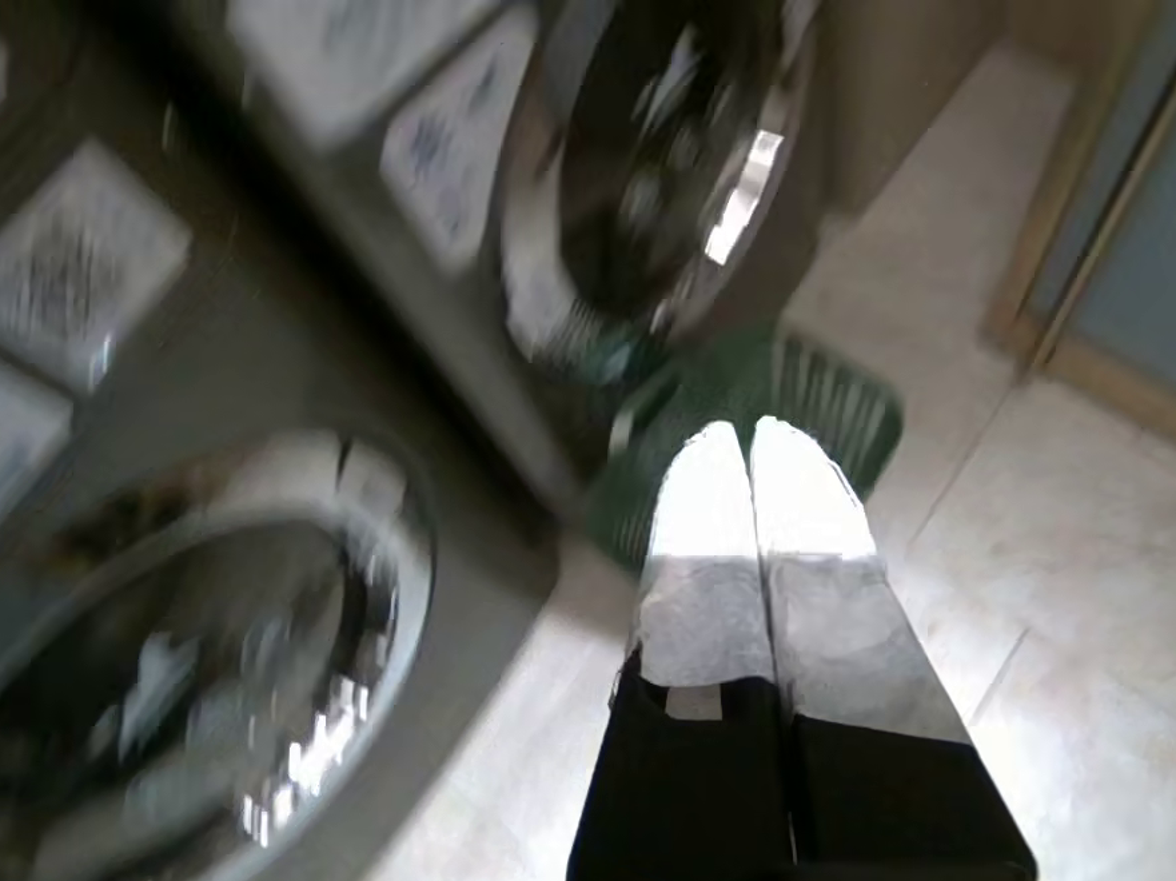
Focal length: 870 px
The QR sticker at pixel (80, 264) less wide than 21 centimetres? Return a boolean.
true
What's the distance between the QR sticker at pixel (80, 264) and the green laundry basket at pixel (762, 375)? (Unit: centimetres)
About 88.2 centimetres apart.
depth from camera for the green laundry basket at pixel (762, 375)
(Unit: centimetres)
Maybe 123.2 centimetres.
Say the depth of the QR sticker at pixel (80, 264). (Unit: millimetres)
I'd say 476 millimetres.
